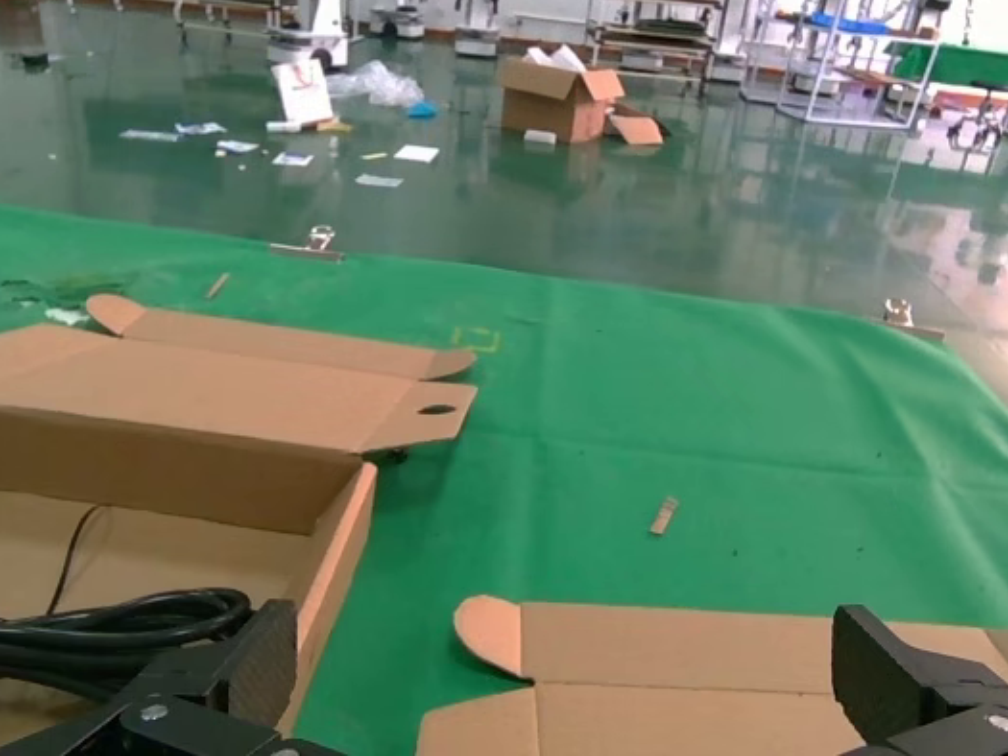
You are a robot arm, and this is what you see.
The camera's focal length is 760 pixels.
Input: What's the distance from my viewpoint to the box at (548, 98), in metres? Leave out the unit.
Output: 4.145
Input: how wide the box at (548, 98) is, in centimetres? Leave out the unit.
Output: 34.7
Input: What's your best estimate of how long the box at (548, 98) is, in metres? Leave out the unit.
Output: 0.571
